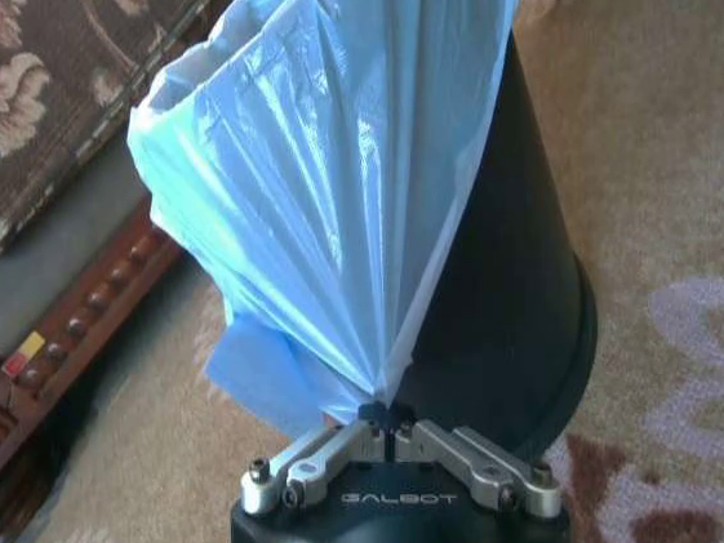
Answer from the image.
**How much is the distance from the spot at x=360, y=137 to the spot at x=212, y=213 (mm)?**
69 mm

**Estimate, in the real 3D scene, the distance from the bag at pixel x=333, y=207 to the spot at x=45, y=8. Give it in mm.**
559 mm

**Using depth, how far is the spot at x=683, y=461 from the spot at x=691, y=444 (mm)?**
10 mm

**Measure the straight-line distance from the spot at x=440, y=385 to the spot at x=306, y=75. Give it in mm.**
162 mm

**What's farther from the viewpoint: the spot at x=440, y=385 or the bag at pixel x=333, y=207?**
The spot at x=440, y=385

